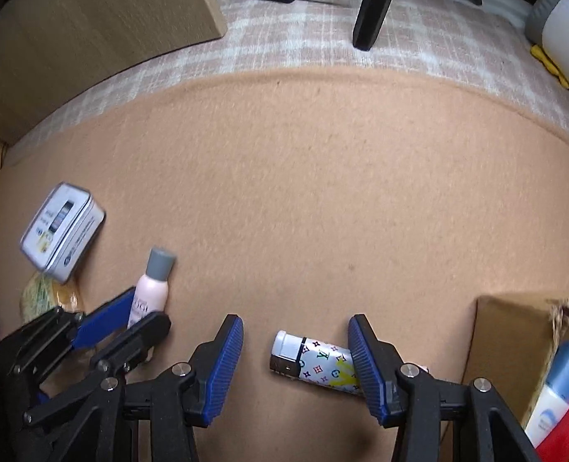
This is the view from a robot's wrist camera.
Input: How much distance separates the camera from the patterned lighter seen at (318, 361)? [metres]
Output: approximately 0.109m
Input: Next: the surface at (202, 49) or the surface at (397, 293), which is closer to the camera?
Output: the surface at (397, 293)
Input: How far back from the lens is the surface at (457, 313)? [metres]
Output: approximately 0.108m
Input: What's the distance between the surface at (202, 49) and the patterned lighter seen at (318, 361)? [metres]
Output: approximately 0.238m
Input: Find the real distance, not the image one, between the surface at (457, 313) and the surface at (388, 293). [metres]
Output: approximately 0.042m
